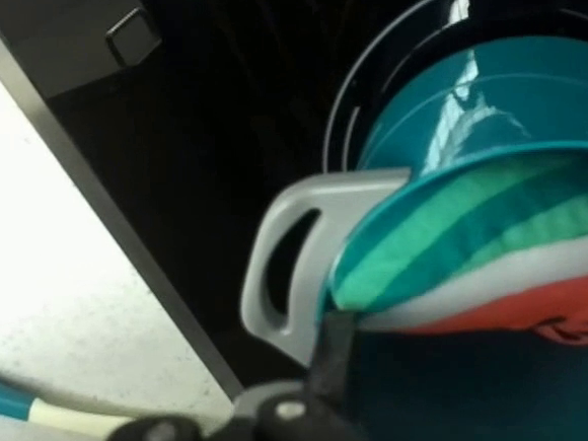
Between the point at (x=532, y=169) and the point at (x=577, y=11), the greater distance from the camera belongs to the point at (x=577, y=11).
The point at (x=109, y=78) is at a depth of 249 millimetres.
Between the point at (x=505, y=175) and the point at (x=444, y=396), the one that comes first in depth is the point at (x=505, y=175).
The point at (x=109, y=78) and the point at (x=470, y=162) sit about 141 millimetres from each other.
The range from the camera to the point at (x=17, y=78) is 256 millimetres.
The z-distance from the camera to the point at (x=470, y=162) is 148 millimetres.
